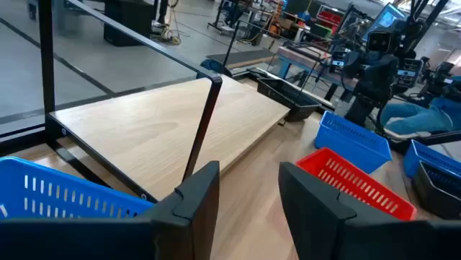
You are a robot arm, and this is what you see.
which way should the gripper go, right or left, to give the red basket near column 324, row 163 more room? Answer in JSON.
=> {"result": "left"}
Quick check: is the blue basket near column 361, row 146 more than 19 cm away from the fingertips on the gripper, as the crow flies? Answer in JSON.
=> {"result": true}
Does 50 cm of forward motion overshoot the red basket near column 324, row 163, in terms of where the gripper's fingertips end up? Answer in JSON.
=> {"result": true}
